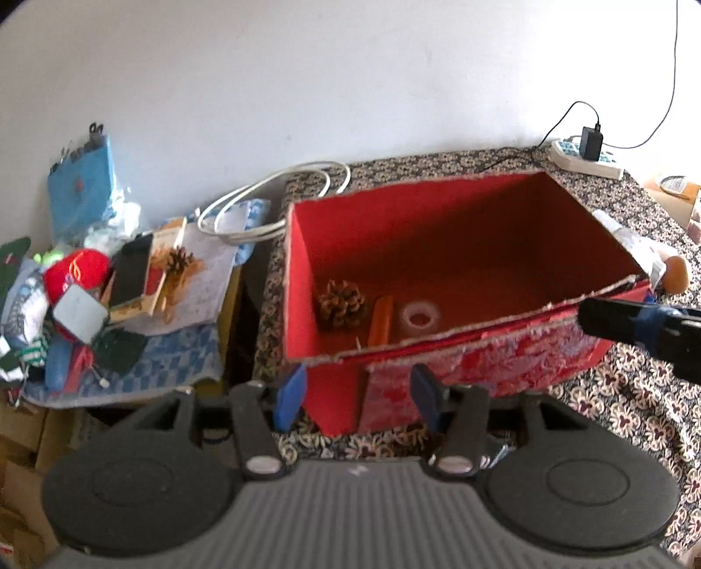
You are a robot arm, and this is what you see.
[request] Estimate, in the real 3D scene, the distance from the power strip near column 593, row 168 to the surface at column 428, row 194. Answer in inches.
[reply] Roughly 18.9 inches.
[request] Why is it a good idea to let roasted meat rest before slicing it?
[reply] Resting lets the juices settle back through the meat, so less runs out when you cut it.
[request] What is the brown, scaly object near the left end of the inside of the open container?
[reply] It is a pine cone.
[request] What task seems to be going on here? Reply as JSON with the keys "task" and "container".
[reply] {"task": "putting items into or taking them out of an open container", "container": "red box"}
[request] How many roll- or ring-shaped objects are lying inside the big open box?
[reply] There is one ring-shaped object inside the box.
